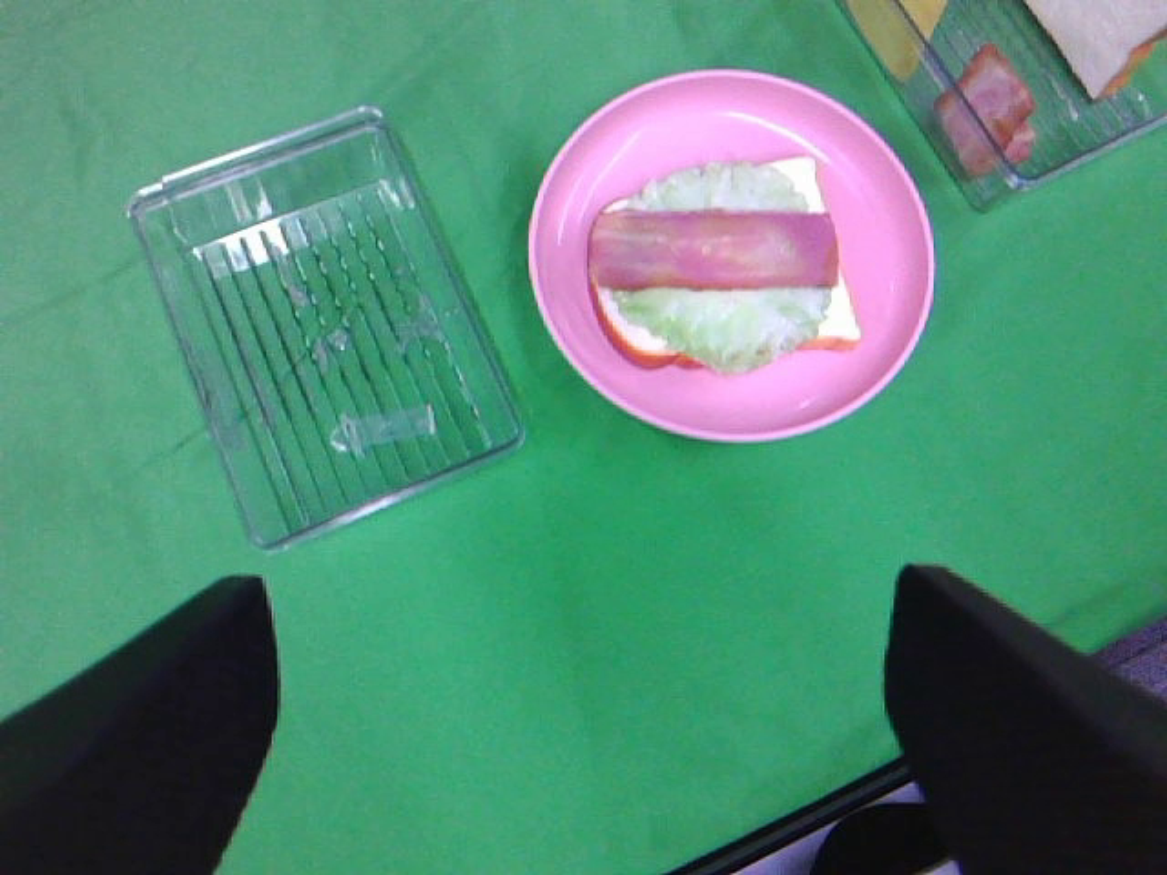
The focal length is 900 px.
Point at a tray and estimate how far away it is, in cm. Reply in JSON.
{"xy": [351, 383], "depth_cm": 47.3}
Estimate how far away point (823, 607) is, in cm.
45.4
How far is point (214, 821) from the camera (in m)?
0.10
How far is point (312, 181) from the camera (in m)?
0.48
